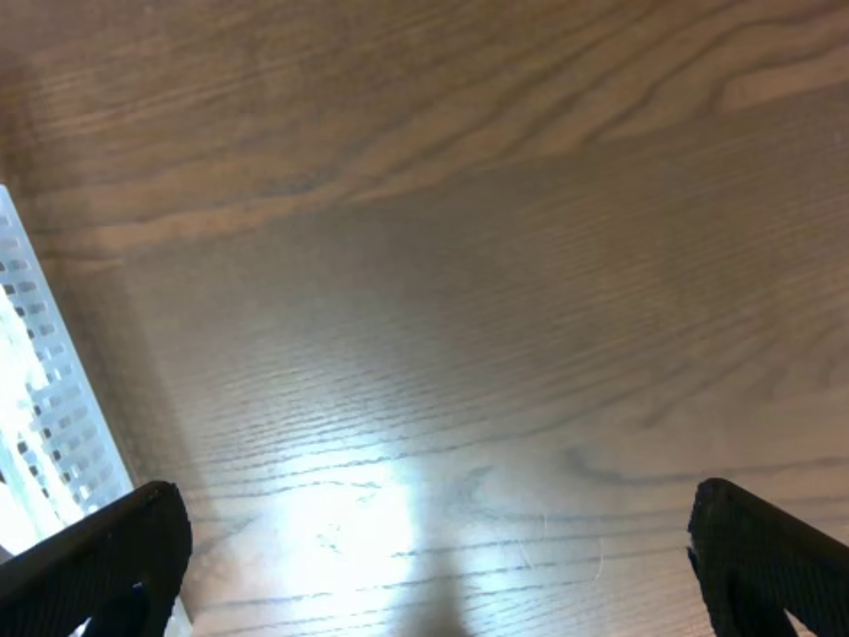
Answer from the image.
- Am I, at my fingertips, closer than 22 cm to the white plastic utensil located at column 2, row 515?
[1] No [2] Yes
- 1
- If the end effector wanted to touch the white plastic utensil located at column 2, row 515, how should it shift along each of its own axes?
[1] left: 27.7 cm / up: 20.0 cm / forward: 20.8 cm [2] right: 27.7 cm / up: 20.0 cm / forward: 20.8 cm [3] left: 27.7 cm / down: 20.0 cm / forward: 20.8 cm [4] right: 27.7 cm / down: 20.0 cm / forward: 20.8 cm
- 3
